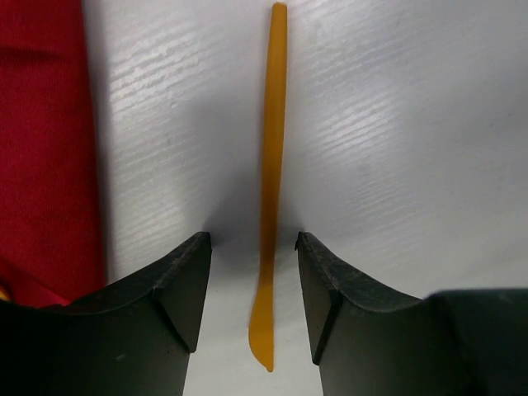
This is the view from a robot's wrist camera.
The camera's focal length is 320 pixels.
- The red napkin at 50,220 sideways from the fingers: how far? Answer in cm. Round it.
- 8 centimeters to the left
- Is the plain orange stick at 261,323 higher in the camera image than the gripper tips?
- no
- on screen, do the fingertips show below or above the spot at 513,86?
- below
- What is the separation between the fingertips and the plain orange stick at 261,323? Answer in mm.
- 56 millimeters
